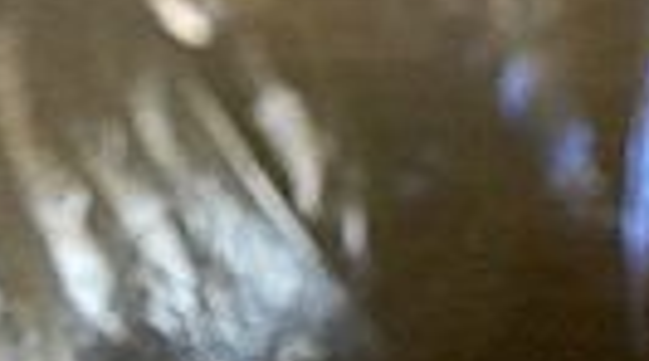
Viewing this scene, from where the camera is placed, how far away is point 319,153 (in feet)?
0.266

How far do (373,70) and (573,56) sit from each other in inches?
1.28

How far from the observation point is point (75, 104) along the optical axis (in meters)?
0.082

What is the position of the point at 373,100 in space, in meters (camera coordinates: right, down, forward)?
(0.009, -0.014, 0.077)

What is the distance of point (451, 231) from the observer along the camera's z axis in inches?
3.25

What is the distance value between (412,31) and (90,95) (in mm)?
58

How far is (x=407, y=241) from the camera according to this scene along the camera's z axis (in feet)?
0.277

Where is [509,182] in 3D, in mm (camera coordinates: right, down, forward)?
(33, 0, 77)

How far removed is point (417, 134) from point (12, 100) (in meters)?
0.073

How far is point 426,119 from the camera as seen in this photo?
76 millimetres

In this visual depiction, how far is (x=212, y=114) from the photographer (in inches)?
3.15

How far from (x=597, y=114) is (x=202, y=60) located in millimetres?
68

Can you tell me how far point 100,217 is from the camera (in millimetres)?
91

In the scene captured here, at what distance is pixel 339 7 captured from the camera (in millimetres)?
78

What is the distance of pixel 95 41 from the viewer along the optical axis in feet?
0.260

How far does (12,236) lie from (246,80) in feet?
0.201

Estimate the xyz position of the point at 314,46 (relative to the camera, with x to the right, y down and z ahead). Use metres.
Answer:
(-0.002, -0.024, 0.078)

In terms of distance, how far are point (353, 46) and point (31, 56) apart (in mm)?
56
